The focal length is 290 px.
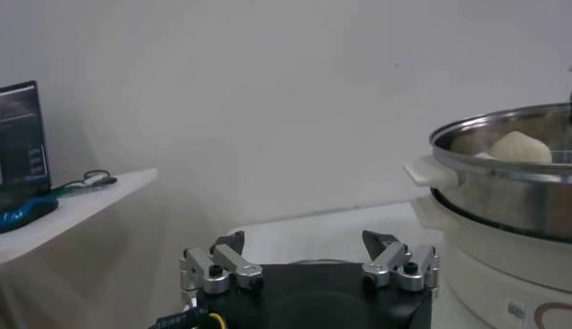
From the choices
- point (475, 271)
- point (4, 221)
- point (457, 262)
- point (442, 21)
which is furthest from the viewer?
point (442, 21)

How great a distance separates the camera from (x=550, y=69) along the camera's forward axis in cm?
62.2

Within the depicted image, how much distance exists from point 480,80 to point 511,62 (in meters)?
0.069

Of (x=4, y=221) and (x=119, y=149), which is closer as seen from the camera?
(x=4, y=221)

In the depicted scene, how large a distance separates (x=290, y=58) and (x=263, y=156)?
0.237 metres

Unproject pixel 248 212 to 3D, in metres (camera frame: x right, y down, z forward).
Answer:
(-0.104, 0.117, 0.769)

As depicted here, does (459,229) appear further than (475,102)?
No

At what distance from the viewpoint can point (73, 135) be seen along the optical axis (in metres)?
0.759

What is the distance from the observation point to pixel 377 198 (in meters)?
0.729

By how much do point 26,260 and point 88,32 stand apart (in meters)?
0.696

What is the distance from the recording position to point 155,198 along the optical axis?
784mm

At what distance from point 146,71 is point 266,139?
331mm

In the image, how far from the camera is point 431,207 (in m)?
0.383

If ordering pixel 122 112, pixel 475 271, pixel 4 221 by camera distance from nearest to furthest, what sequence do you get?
1. pixel 475 271
2. pixel 4 221
3. pixel 122 112

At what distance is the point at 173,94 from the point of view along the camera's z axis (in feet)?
2.323

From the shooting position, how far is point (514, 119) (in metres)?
0.456

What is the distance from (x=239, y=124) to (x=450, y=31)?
1.658 ft

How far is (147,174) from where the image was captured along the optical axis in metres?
0.624

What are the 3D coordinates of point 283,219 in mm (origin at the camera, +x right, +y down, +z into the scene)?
(-13, 135, 763)

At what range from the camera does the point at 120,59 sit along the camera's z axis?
2.290 feet

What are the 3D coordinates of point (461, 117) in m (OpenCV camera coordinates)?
(0.393, -0.113, 0.662)

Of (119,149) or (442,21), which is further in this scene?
(119,149)

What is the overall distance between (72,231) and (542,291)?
40.41 inches
